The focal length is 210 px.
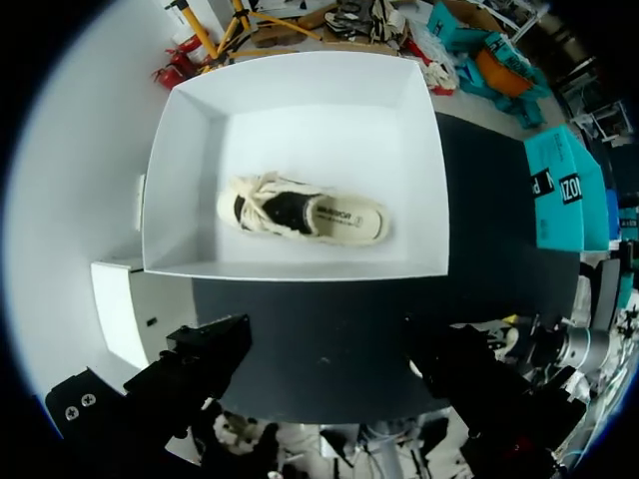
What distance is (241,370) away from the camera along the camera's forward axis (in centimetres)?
35.3

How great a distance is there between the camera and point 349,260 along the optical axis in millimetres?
334

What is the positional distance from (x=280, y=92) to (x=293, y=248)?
0.891 feet

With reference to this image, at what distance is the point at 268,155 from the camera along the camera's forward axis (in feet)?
1.09

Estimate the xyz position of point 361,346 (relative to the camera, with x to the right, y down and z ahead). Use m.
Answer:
(0.066, 0.182, 0.343)

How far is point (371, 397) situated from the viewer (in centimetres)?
34.8

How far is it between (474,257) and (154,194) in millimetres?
550

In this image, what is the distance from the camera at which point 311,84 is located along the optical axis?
10.51 inches

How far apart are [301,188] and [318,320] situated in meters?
0.22

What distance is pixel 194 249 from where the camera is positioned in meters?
0.33

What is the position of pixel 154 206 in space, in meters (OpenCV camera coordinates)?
(-0.242, -0.055, 0.222)

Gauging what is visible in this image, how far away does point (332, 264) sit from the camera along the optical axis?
0.979ft

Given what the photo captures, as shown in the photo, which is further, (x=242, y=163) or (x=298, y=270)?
(x=242, y=163)

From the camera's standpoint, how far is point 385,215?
297 millimetres

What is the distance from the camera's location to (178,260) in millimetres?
283

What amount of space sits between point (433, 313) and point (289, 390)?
12.69 inches

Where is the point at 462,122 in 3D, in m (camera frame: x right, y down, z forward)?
(0.295, -0.264, 0.324)

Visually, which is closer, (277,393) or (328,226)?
(328,226)

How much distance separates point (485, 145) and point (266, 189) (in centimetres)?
45.7

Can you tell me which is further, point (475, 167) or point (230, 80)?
point (475, 167)

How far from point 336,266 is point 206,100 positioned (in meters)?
0.37
